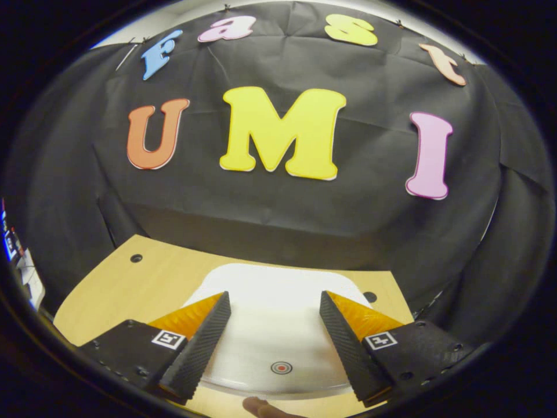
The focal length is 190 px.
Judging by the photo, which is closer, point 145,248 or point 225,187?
point 225,187

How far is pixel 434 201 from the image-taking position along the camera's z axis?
1.475 feet

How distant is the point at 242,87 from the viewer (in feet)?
1.448

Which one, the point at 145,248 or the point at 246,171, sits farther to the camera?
the point at 145,248

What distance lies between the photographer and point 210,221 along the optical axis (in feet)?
2.011

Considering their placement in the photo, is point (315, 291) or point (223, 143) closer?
point (315, 291)

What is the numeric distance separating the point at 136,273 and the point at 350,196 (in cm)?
79.6

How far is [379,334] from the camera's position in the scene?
2.44 inches

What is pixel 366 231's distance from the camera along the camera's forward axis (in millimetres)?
547

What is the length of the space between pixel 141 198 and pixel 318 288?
2.462 feet

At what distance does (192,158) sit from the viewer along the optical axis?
0.539 meters

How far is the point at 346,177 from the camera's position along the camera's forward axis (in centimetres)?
50.4

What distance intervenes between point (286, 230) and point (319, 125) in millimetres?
380

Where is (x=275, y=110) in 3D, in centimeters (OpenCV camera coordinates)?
(-0.8, -32.3, 46.1)

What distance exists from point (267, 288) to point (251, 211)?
0.392 meters

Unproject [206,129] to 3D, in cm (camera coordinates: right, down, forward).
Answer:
(-22.5, -28.6, 50.4)

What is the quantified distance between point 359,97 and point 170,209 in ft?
2.512

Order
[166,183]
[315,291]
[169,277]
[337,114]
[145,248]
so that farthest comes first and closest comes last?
[145,248] > [166,183] > [169,277] > [337,114] > [315,291]

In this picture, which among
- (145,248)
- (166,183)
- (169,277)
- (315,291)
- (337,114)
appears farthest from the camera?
(145,248)

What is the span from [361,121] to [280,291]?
0.514 m

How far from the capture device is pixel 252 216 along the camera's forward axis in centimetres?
58.9

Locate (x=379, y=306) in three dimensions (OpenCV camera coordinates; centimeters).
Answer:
(33.4, 36.1, 46.3)

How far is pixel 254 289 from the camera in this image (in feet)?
0.687
